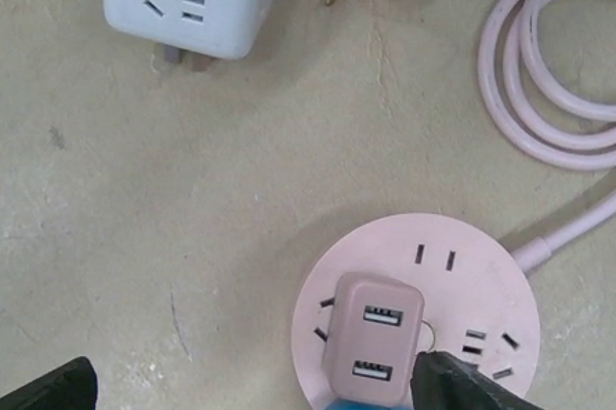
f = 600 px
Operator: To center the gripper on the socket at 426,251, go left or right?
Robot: right
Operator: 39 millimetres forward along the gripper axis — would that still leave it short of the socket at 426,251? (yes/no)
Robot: yes
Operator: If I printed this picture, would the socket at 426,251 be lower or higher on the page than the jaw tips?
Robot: higher
